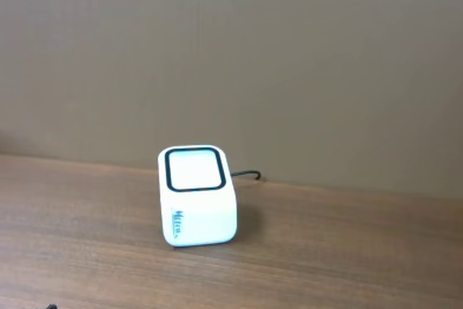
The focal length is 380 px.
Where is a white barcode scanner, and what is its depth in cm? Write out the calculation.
Location: (197, 191)
Opposite edges: (160, 197), (233, 192)
Size in pixels = √((233 - 160)² + (197 - 192)²) = 73 px
True size ≈ 8.8 cm
Depth = focal length · true size / size in pixels = 380 · 8.8 / 73 = 45.8 cm
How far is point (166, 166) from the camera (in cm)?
49.8
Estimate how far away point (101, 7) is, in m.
0.593
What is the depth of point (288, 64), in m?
0.573
